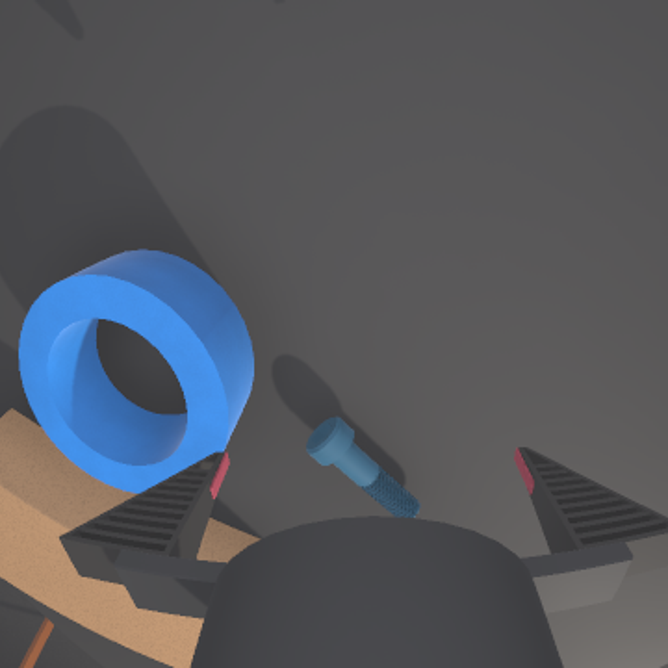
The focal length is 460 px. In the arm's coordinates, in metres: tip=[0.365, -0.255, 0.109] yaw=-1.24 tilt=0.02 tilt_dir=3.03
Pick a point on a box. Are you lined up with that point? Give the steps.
Box: at (49, 503)
Where the gripper would land: (372, 340)
Gap right in the picture ≈ -0.187 m
Gap up in the picture ≈ -0.080 m
Picture right, in the arm's axes = (cos(yaw), sin(yaw)) = (cos(-1.24), sin(-1.24)) = (0.325, -0.946)
Picture up, in the arm's axes = (-sin(yaw), cos(yaw)) = (0.946, 0.325)
Move = gap right × picture right + gap up × picture up = -0.187 × (0.325, -0.946) + (-0.080) × (0.946, 0.325) = (-0.136, 0.151) m
New position = tip + move = (0.365, -0.255) + (-0.136, 0.151) = (0.229, -0.104) m
Distance to move = √((-0.136)² + 0.151²) = 0.203 m
Lined up (within 0.02 m)? 0.203 ≥ 0.02, so no
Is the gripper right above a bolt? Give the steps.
Bolt: at (359, 466)
Where the gripper would land: (372, 340)
Gap right in the picture ≈ -0.008 m
Gap up in the picture ≈ -0.062 m
Picture right, in the arm's axes = (cos(yaw), sin(yaw)) = (cos(-1.24), sin(-1.24)) = (0.325, -0.946)
Picture up, in the arm's axes = (-sin(yaw), cos(yaw)) = (0.946, 0.325)
Move = gap right × picture right + gap up × picture up = -0.008 × (0.325, -0.946) + (-0.062) × (0.946, 0.325) = (-0.061, -0.013) m
New position = tip + move = (0.365, -0.255) + (-0.061, -0.013) = (0.304, -0.268) m
Distance to move = √((-0.061)² + (-0.013)²) = 0.062 m
Lined up (within 0.02 m)? 0.062 ≥ 0.02, so no
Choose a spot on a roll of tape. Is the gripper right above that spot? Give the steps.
Roll of tape: at (88, 394)
Where the gripper would land: (372, 340)
Gap right in the picture ≈ -0.152 m
Gap up in the picture ≈ -0.021 m
Picture right, in the arm's axes = (cos(yaw), sin(yaw)) = (cos(-1.24), sin(-1.24)) = (0.325, -0.946)
Picture up, in the arm's axes = (-sin(yaw), cos(yaw)) = (0.946, 0.325)
Move = gap right × picture right + gap up × picture up = -0.152 × (0.325, -0.946) + (-0.021) × (0.946, 0.325) = (-0.069, 0.137) m
New position = tip + move = (0.365, -0.255) + (-0.069, 0.137) = (0.296, -0.118) m
Distance to move = √((-0.069)² + 0.137²) = 0.153 m
Lined up (within 0.02 m)? 0.153 ≥ 0.02, so no
